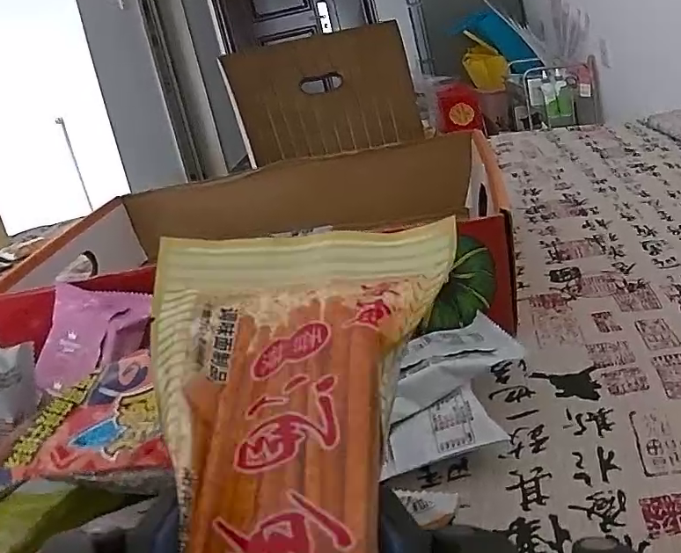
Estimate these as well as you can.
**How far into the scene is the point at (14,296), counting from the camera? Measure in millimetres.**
368 millimetres.

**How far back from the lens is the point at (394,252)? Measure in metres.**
0.178 metres.

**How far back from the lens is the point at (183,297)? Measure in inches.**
7.0 inches.

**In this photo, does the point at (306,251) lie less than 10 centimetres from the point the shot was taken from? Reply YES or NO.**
NO.

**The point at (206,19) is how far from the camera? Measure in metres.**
4.449 metres.

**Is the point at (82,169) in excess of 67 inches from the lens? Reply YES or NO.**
YES.

